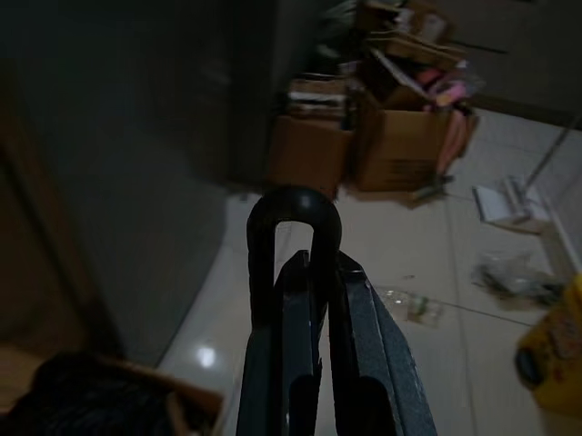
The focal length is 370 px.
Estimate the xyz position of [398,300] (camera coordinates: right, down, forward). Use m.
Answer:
(0.312, 0.244, 1.053)

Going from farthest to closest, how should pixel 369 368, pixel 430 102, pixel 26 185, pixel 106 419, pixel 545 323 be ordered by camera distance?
pixel 430 102, pixel 545 323, pixel 106 419, pixel 26 185, pixel 369 368

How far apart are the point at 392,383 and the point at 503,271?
1.211 meters

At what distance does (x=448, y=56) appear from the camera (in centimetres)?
128.3

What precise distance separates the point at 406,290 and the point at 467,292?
0.201 m

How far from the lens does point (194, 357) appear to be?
87.5cm

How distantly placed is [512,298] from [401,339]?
1.259 m

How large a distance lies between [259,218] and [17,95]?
353mm

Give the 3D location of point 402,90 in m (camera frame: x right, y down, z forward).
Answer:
(0.360, -0.406, 1.175)

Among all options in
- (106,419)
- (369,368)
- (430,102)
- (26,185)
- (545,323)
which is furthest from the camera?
(430,102)

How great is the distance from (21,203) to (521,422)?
109.9 cm

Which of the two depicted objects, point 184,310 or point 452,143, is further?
point 452,143

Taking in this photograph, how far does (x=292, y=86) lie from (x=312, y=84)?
65 mm

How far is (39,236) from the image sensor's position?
0.464m

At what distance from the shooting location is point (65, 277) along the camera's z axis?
0.517 m

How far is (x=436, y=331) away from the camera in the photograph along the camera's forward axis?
1.009m

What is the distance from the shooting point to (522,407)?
88.8 cm

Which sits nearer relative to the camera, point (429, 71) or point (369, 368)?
point (369, 368)

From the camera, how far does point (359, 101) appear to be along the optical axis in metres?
1.284

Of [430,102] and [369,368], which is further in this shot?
[430,102]

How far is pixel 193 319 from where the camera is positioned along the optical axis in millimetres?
945

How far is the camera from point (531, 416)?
2.874 ft

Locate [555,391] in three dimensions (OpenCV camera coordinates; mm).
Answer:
(621, 413, 850)
